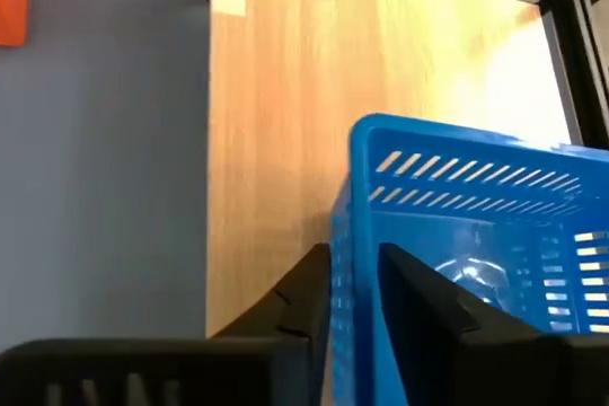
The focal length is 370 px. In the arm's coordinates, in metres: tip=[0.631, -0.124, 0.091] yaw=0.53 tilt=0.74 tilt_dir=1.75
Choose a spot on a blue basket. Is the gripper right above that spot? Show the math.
Blue basket: at (500, 236)
Spot straight below the gripper: (302, 285)
Error right in the image ≈ 0.090 m
Error up in the image ≈ 0.023 m
Image right, in the arm's axes = (cos(yaw), sin(yaw)) = (cos(0.53), sin(0.53)) = (0.863, 0.506)
Image up, in the arm's axes = (-sin(yaw), cos(yaw)) = (-0.506, 0.863)
Move = error right × image right + error up × image up = 0.090 × (0.863, 0.506) + 0.023 × (-0.506, 0.863) = (0.066, 0.065) m
Target = tip + move = (0.631, -0.124) + (0.066, 0.065) = (0.697, -0.059) m
Length of the move = √(0.066² + 0.065²) = 0.093 m
Lined up (within 0.02 m)? 0.093 ≥ 0.02, so no
